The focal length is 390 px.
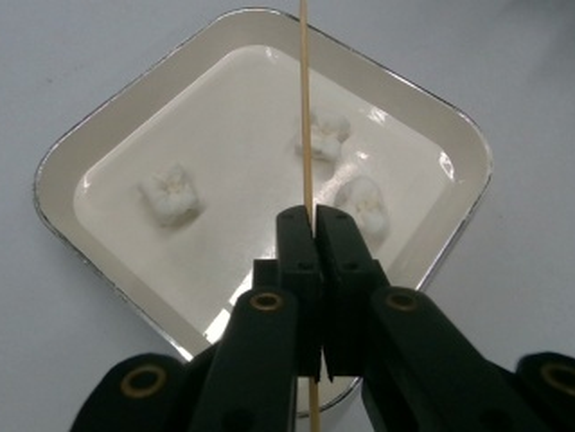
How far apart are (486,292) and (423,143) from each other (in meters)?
0.07

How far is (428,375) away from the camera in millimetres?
54

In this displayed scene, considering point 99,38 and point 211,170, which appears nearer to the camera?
point 211,170

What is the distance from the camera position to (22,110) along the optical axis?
0.19 meters

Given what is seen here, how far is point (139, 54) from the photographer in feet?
0.68

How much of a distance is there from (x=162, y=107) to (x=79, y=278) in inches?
3.49

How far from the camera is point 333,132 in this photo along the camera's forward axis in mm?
175

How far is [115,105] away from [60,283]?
0.261 ft

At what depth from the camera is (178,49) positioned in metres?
0.18

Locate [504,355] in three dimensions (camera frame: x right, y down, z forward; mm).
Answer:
(82, 53, 150)

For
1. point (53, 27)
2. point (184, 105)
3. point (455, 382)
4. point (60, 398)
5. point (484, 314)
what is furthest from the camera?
point (53, 27)

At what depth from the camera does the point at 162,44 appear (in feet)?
0.69

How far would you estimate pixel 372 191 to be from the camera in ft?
0.53

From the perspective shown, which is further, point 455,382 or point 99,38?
point 99,38

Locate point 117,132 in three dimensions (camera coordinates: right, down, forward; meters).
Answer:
(-0.078, -0.038, 0.176)

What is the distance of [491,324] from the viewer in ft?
0.51

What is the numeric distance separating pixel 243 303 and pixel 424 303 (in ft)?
0.11

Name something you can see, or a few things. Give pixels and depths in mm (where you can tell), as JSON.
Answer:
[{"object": "tray", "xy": [69, 157], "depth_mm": 162}, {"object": "skewer", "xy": [304, 99]}]
